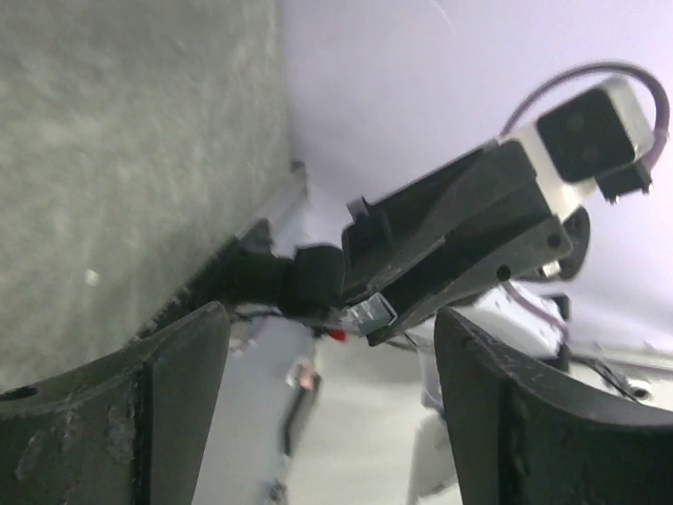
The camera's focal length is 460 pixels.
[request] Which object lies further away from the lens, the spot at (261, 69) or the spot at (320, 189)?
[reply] the spot at (320, 189)
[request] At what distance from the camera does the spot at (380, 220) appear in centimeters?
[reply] 23.8 centimeters
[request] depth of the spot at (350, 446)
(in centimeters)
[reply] 103.9 centimeters
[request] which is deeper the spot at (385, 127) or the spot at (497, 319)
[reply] the spot at (385, 127)
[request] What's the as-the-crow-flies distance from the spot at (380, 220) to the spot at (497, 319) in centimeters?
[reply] 25.9 centimeters
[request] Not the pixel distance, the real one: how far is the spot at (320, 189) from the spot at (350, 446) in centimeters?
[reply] 60.9 centimeters
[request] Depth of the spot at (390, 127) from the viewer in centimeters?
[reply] 70.9 centimeters
